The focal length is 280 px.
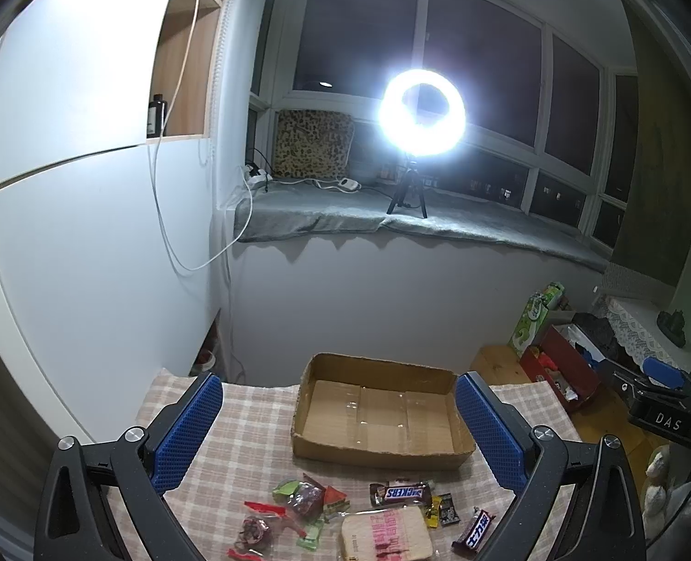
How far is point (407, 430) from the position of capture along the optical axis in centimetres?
39.6

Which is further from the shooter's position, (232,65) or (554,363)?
(554,363)

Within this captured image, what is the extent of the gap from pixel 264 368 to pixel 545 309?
106.3 centimetres

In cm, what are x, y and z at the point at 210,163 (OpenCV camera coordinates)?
(-34.4, -30.6, 62.8)

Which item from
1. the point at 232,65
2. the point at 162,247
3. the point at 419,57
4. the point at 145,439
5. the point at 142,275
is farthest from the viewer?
the point at 419,57

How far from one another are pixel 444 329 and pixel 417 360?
0.533 ft

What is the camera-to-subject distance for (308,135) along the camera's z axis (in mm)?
1232

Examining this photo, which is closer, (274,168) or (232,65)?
(232,65)

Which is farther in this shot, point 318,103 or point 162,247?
point 318,103

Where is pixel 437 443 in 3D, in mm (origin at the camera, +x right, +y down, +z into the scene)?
(145, 253, 373)

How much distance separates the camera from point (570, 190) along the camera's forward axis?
4.867ft

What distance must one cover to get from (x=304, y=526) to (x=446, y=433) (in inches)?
10.43

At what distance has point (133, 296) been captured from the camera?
35.3 cm

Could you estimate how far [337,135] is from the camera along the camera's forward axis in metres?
1.245

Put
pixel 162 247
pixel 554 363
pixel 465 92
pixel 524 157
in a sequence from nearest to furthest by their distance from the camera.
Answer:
pixel 162 247, pixel 554 363, pixel 465 92, pixel 524 157

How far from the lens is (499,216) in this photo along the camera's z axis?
45.49 inches

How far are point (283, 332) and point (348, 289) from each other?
268 mm

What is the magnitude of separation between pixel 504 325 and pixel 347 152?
1050mm

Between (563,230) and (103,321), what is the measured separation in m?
2.349

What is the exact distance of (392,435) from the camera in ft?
1.266

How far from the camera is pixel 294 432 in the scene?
0.316 meters

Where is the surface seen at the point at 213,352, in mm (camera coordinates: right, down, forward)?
(-433, 236, 838)

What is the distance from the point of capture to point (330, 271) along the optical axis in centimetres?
82.0
